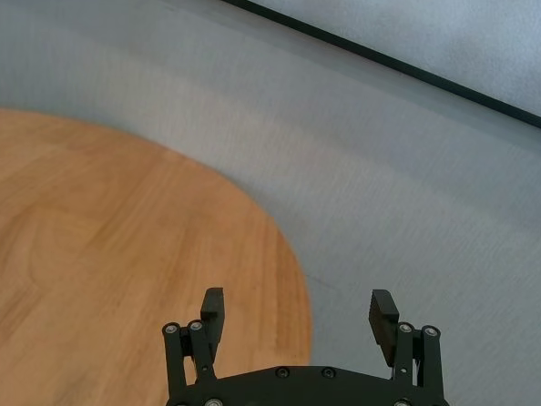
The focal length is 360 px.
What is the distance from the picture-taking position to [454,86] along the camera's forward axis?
0.433 m

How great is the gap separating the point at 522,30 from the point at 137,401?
0.515 m

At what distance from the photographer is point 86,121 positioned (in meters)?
0.626

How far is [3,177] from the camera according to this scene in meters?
0.397

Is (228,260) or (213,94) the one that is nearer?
(228,260)

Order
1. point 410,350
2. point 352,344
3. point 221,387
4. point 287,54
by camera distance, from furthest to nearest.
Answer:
point 352,344
point 287,54
point 410,350
point 221,387

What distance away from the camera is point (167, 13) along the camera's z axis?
1.687ft

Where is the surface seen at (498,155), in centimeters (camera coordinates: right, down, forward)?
(29.8, -6.3, 46.2)

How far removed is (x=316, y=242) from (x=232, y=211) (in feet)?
0.559

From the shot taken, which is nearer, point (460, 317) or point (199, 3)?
point (199, 3)

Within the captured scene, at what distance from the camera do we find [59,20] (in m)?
0.566

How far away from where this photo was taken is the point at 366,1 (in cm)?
42.4

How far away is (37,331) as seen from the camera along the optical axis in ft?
0.862

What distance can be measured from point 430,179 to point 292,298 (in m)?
0.269

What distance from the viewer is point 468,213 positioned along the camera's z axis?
0.504m

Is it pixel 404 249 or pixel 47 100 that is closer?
pixel 404 249

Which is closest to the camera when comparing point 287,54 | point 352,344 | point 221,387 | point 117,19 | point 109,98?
point 221,387

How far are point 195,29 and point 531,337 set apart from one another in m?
0.691

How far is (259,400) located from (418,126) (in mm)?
456

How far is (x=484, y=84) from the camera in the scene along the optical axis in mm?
422

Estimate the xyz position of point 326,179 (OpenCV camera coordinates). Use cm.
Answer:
(8.5, -3.5, 54.7)

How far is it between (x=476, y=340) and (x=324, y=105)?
0.457 meters

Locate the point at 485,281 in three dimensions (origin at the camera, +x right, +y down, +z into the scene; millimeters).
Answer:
(327, 120, 537)
